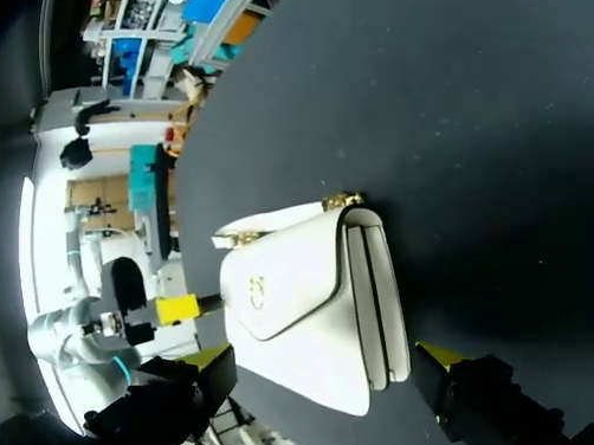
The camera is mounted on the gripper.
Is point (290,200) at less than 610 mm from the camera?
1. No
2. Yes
2
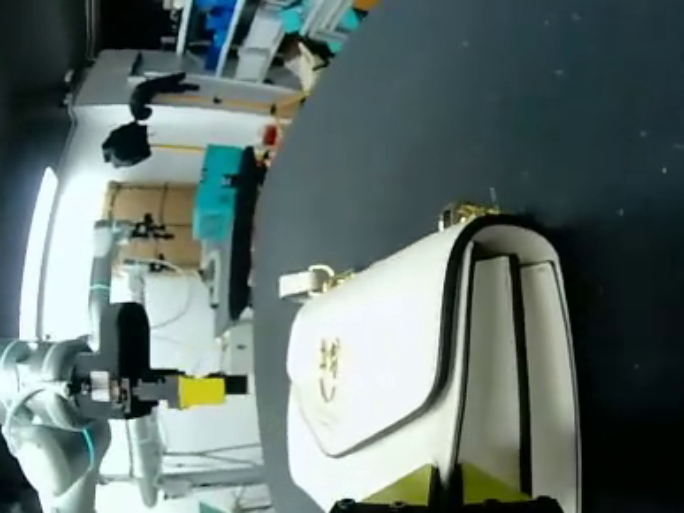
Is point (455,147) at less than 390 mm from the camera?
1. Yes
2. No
1
